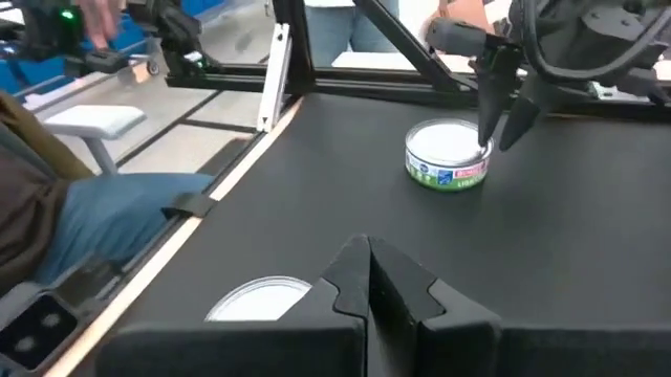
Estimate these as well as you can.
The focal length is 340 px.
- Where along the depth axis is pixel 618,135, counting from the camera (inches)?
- 14.8 inches
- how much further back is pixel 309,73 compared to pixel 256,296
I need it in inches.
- 11.3 inches
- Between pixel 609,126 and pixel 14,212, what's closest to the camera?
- pixel 609,126
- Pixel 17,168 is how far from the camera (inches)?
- 24.1 inches
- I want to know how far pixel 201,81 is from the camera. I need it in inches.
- 23.7 inches
